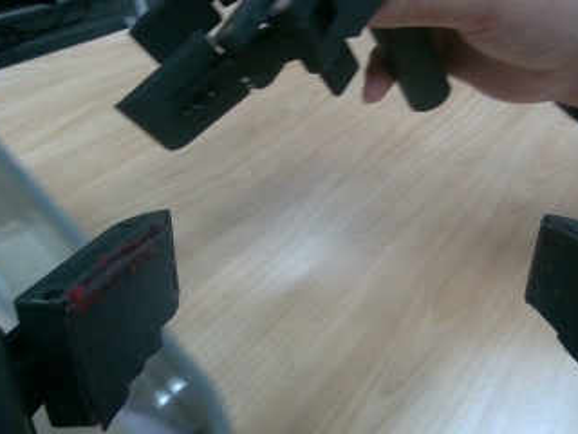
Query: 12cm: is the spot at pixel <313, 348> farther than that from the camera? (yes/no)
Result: Yes.
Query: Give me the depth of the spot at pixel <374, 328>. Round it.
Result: About 24cm.
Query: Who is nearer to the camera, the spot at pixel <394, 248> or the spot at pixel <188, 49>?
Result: The spot at pixel <188, 49>.
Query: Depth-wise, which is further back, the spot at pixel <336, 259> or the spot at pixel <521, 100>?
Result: The spot at pixel <336, 259>.
